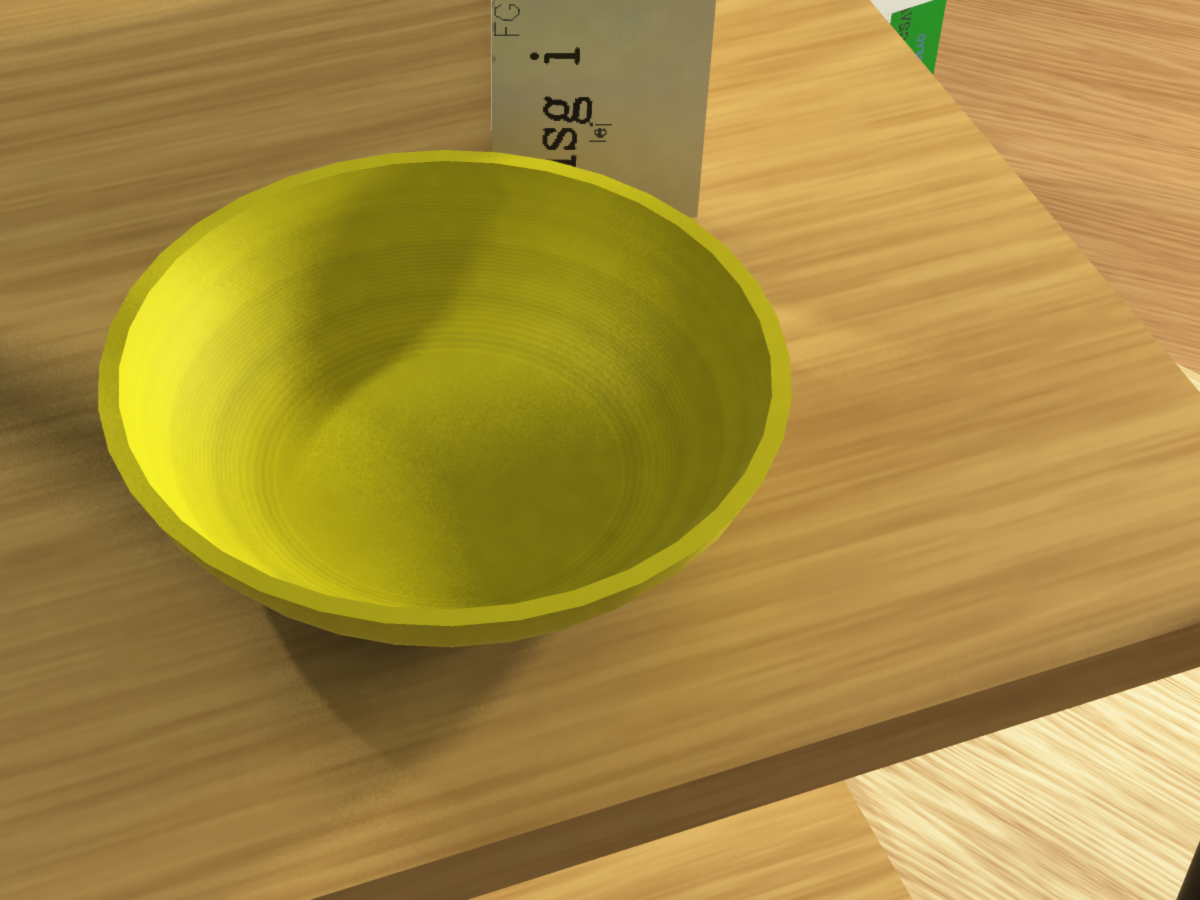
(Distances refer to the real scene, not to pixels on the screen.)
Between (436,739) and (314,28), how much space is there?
0.180m

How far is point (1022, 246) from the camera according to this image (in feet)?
1.311

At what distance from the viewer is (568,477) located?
34.9 cm

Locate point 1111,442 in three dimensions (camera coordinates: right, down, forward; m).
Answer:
(0.085, -0.001, 0.365)

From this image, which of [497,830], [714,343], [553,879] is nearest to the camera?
[497,830]

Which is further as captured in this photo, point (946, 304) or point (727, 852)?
point (727, 852)

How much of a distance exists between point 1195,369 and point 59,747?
49.3cm

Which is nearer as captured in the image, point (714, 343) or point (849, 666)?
point (849, 666)

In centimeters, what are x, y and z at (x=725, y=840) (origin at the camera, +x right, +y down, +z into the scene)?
(3.2, 10.1, 56.4)

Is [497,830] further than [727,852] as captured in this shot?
No

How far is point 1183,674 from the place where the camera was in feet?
2.049

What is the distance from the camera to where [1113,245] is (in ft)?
2.498

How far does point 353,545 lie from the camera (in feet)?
1.105

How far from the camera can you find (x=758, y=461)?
0.320m

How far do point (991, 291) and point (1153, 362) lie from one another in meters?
0.031

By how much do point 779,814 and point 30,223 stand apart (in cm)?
26.8

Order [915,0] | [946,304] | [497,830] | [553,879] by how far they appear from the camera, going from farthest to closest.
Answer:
[915,0] → [553,879] → [946,304] → [497,830]

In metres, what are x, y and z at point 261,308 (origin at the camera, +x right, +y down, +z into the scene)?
(-0.056, -0.023, 0.360)

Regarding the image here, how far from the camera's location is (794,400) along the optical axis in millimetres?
369

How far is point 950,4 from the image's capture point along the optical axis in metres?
0.863

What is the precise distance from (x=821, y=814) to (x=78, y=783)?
0.975ft

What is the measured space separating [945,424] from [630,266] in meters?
0.059

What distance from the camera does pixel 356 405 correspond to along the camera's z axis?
1.176 feet
